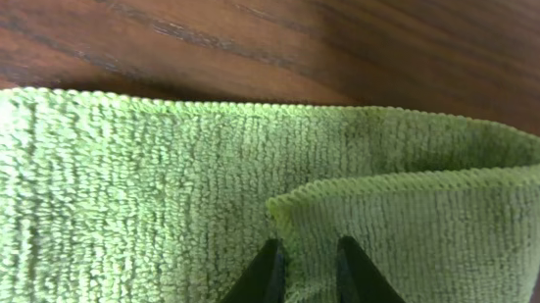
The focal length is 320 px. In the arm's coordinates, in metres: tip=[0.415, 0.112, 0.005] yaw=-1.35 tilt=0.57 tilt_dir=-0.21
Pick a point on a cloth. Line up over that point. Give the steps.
Cloth: pixel (151, 186)
Going straight down, the gripper lands at: (306, 263)
Error right in the image ≈ -0.045 m
Error up in the image ≈ 0.022 m
Image right, in the arm's axes = (cos(yaw), sin(yaw)) = (cos(-1.35), sin(-1.35)) = (0.219, -0.976)
Image up, in the arm's axes = (-sin(yaw), cos(yaw)) = (0.976, 0.219)
Move = error right * image right + error up * image up = -0.045 * (0.219, -0.976) + 0.022 * (0.976, 0.219) = (0.012, 0.049) m
Target = tip + move = (0.415, 0.112) + (0.012, 0.049) = (0.427, 0.161) m
Distance to move = sqrt(0.012^2 + 0.049^2) = 0.050 m
Lined up already (within 0.02 m)? 0.050 >= 0.02, so no
